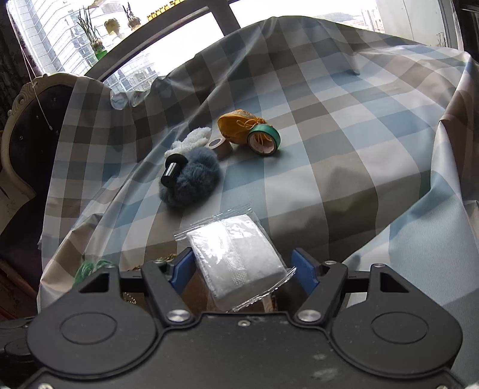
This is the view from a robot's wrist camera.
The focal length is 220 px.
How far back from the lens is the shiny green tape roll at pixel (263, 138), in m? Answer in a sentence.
The shiny green tape roll at pixel (263, 138) has a depth from the camera of 0.324 m.

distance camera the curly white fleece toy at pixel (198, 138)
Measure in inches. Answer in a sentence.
The distance between the lens and the curly white fleece toy at pixel (198, 138) is 16.0 in.

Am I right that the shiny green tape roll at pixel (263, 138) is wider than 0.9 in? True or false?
True

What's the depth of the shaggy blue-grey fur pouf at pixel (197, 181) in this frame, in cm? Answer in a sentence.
The depth of the shaggy blue-grey fur pouf at pixel (197, 181) is 29.9 cm.

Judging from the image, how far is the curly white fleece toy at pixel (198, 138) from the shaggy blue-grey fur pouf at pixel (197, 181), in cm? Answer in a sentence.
The Euclidean distance from the curly white fleece toy at pixel (198, 138) to the shaggy blue-grey fur pouf at pixel (197, 181) measures 14.2 cm.

